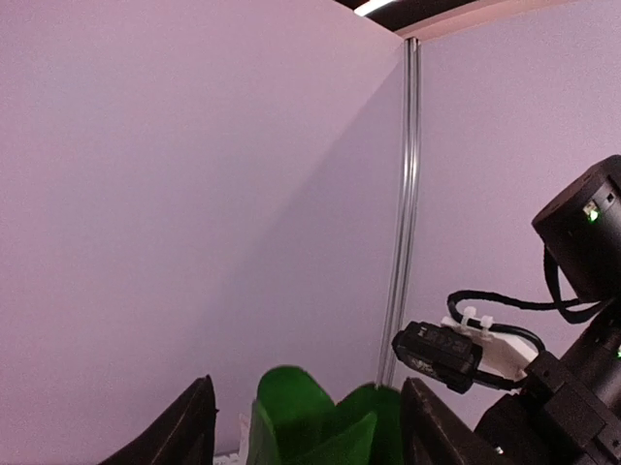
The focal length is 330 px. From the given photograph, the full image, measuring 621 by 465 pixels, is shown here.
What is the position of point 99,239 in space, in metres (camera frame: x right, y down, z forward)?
(-0.308, 0.017, 0.425)

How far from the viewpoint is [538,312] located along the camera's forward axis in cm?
47.6

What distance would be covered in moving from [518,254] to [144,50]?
72.6 centimetres

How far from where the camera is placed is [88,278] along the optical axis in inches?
16.48

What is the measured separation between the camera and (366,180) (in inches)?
27.10

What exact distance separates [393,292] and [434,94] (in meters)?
0.478

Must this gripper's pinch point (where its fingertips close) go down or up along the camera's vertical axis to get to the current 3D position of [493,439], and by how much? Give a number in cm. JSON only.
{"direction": "down", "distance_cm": 4.6}

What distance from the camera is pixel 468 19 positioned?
187.2 cm

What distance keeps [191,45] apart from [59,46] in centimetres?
21.9

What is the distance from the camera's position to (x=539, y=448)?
96 millimetres

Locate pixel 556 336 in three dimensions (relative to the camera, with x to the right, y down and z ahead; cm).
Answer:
(43.0, 18.8, 43.9)

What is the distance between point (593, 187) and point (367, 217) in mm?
573

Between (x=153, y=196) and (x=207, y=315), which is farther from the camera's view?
(x=207, y=315)

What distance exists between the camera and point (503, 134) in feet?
1.810

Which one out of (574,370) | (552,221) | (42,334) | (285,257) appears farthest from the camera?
(285,257)

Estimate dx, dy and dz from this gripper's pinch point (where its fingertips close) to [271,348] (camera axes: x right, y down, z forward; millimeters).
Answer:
(-69, 176, 503)

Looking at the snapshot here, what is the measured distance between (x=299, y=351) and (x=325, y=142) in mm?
415

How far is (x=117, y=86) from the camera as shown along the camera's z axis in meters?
0.414

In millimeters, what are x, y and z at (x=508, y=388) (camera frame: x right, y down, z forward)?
(110, 88, 143)

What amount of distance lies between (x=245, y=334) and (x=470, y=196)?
51.4 centimetres

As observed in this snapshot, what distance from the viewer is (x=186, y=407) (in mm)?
73

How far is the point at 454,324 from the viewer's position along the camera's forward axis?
173mm

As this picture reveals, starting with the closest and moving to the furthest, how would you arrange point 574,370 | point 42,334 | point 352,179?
1. point 574,370
2. point 42,334
3. point 352,179

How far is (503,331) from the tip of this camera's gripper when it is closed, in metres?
0.116

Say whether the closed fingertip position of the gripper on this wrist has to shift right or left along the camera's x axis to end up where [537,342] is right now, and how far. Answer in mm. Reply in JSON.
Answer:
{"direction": "right", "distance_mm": 120}

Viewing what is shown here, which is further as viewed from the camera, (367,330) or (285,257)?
(367,330)

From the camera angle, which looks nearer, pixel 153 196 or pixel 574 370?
pixel 574 370
